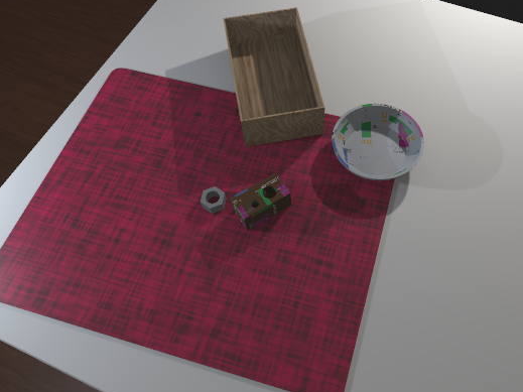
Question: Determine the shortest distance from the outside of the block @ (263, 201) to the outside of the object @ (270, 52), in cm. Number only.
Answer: 7.9

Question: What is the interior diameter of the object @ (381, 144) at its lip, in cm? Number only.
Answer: 13.0

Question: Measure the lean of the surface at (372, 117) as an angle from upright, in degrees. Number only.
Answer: 40

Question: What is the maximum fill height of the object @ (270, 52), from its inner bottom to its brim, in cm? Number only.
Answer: 6.3

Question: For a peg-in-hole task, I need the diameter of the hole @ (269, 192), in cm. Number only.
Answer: 2.0

